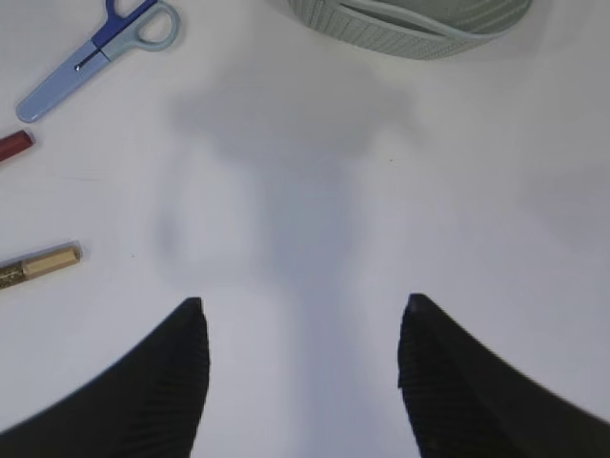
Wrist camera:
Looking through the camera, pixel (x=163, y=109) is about 32.3 centimetres away.
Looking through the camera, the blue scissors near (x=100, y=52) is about 31.0 centimetres away.
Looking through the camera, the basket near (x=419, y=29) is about 26.2 centimetres away.
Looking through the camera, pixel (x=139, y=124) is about 32.1 centimetres away.
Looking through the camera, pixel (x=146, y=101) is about 32.1 centimetres away.
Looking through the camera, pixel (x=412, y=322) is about 10.7 centimetres away.
